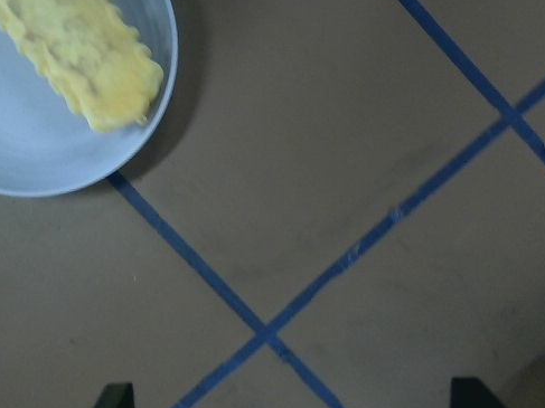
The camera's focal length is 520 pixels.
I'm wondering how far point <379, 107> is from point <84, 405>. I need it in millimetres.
310 millimetres.
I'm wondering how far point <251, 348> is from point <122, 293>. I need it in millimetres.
104 millimetres.
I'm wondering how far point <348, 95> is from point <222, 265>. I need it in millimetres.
153 millimetres.
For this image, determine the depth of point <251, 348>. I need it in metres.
0.387 metres.
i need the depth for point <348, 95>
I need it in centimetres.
37.3 centimetres.
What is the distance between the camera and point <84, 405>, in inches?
15.2 inches.
